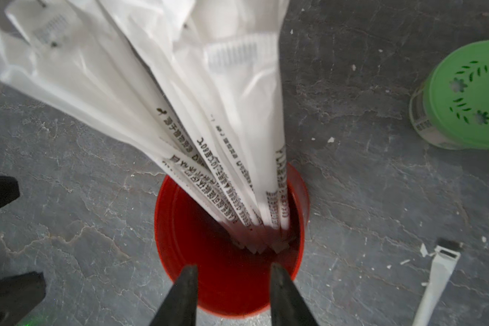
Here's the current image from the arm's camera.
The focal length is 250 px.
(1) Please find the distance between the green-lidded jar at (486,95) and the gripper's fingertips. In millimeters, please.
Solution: Estimated at 194 millimeters.
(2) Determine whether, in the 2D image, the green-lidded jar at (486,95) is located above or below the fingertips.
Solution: In the 2D image, the green-lidded jar at (486,95) is above the fingertips.
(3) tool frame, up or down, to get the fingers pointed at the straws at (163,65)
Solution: Move up.
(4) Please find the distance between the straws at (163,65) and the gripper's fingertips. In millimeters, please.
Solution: Estimated at 76 millimeters.
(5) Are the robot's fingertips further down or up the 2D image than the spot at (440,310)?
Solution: In the 2D image, the robot's fingertips appear further up.
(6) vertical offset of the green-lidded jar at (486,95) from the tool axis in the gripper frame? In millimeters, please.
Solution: It's 36 millimeters up.
